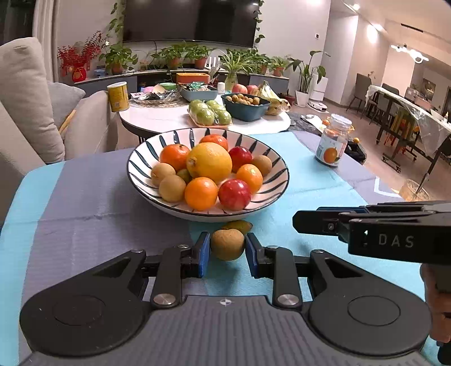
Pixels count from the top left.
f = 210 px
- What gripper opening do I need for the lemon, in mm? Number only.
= 50
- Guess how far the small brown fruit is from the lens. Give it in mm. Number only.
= 140
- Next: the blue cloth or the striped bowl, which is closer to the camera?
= striped bowl
